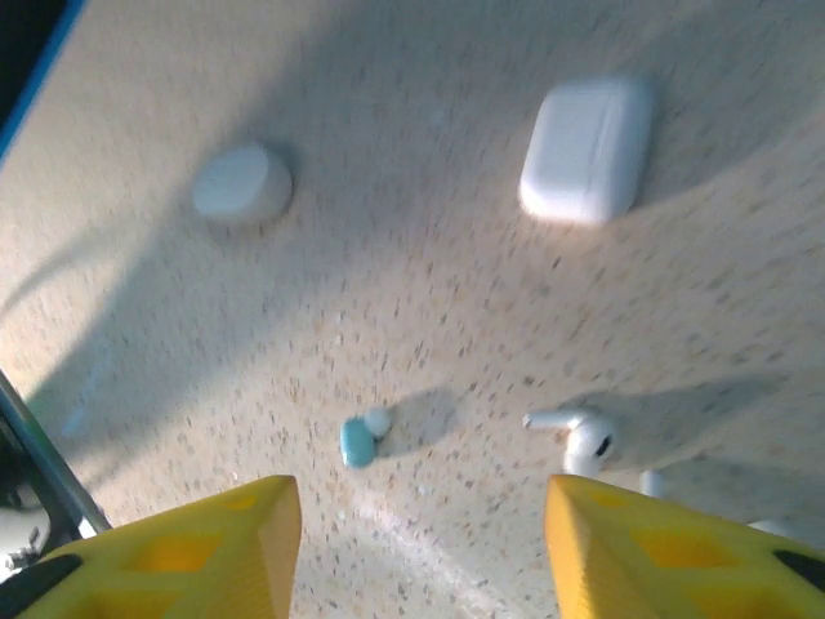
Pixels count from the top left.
Which half of the picture would contain the white earbud at (583, 441), left or right, after a flip that keeps the top and bottom edges where they are? -> left
If arms enter from the left and right edges of the photo and the nearer arm always does the grasp, should the right arm take the white earbud at (583, 441)? -> yes
